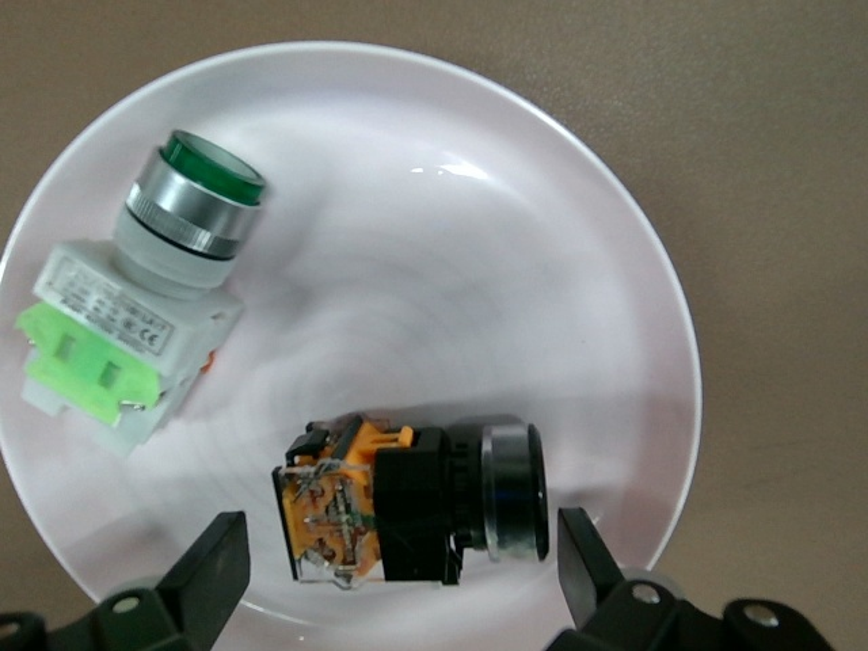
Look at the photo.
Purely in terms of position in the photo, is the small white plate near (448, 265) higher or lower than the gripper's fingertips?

higher

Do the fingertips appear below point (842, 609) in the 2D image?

no

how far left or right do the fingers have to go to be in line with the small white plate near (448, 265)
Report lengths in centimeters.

right by 1.4

